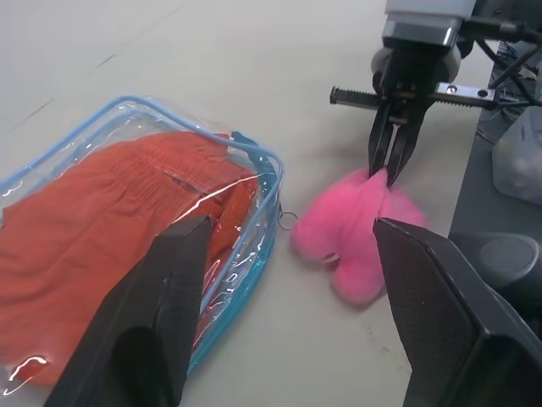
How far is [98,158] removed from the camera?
0.274m

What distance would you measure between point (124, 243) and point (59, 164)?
0.129 m

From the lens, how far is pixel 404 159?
0.260 metres

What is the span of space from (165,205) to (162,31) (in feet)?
0.946

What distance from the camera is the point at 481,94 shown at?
233mm

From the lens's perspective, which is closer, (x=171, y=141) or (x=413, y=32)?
(x=413, y=32)

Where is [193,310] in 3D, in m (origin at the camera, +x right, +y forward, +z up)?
(-0.019, 0.080, -0.026)

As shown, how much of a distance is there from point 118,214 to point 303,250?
13.8cm

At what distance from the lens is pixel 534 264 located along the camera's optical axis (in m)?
0.343

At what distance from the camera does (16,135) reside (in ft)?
1.052

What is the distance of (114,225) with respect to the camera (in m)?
0.236

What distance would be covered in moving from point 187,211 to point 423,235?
0.634ft

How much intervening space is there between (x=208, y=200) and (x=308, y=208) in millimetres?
81

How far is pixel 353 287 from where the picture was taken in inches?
9.43

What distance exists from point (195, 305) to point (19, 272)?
0.652 ft

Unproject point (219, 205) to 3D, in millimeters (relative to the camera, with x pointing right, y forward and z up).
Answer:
(-38, 252, -1)

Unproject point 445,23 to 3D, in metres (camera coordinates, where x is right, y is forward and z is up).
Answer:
(0.106, 0.200, 0.110)

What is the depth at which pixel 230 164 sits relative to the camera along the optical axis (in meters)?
0.279

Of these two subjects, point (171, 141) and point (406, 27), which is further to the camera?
point (171, 141)

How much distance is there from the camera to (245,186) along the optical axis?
26.2cm
